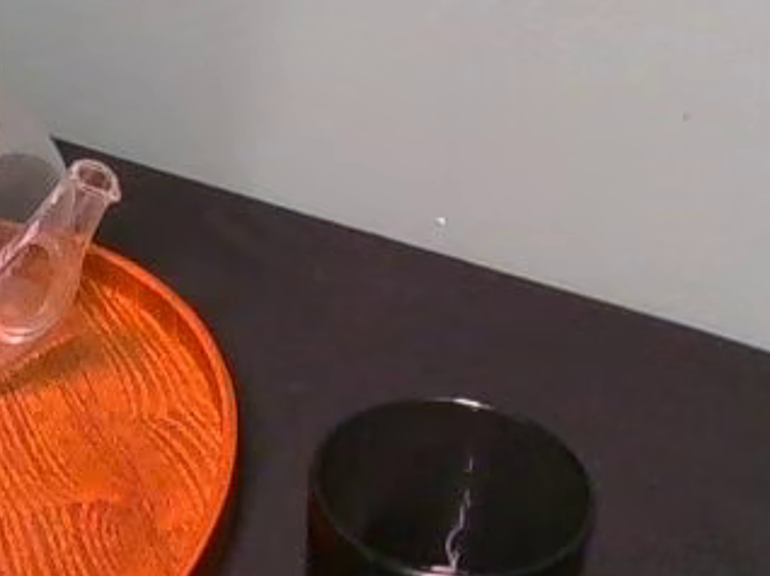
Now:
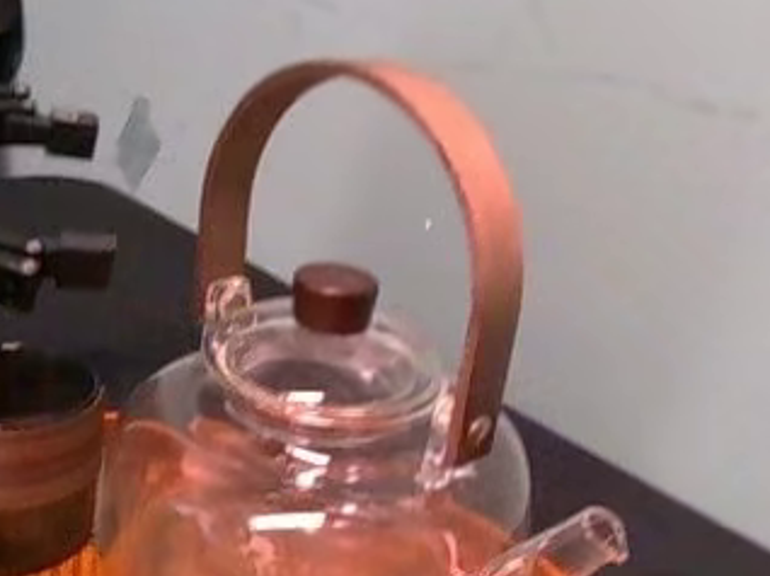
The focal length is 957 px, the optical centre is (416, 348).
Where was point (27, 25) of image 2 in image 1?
out of view
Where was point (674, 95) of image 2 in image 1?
out of view
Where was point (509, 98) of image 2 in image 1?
out of view
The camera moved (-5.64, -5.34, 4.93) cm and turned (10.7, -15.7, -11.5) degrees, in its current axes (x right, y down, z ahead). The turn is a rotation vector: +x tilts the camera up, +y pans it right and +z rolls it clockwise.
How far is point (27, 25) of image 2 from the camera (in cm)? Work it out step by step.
Same point in image 1: out of view, so can't triangulate
Depth ≈ 92.4 cm
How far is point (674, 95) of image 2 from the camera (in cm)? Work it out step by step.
Same point in image 1: out of view, so can't triangulate
Depth ≈ 43.5 cm
